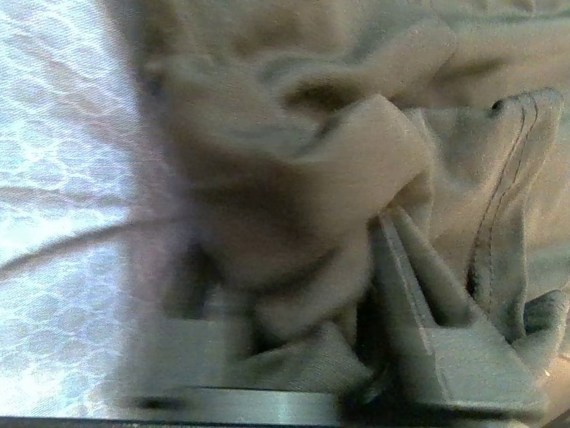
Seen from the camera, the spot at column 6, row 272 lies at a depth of 8.8 centimetres.
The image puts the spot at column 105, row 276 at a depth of 10.1 centimetres.
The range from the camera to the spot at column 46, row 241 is 9.2 centimetres.
